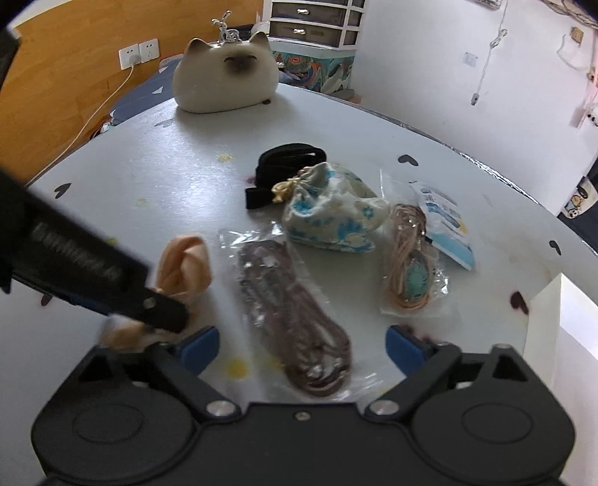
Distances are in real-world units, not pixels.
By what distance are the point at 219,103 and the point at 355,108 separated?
22.7 cm

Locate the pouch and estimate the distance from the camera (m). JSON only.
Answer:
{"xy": [333, 217], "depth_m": 0.189}

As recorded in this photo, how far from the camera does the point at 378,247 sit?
232mm

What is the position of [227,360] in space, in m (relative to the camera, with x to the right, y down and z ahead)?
(-0.049, 0.063, 0.163)

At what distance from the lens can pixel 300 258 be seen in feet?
0.71

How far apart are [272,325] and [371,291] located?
0.08m

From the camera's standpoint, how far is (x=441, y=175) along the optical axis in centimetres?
32.4

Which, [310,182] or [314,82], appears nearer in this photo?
[310,182]

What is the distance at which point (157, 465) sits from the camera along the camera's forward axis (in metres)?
0.04

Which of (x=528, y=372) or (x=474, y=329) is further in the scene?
(x=474, y=329)

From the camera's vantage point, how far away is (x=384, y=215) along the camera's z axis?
206 millimetres

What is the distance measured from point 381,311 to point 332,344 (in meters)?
0.05

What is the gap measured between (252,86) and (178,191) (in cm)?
22.3

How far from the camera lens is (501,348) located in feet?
0.24

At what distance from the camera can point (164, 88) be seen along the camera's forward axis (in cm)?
66.0

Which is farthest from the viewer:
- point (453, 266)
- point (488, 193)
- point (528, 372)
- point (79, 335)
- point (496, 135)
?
point (496, 135)

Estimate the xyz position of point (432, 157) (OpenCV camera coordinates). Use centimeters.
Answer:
(18.2, -14.5, 34.9)

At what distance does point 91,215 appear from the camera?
0.728 ft

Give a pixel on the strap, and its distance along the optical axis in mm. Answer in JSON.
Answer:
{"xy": [288, 157], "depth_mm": 231}

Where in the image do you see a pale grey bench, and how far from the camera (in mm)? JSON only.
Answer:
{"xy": [179, 180], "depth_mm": 262}
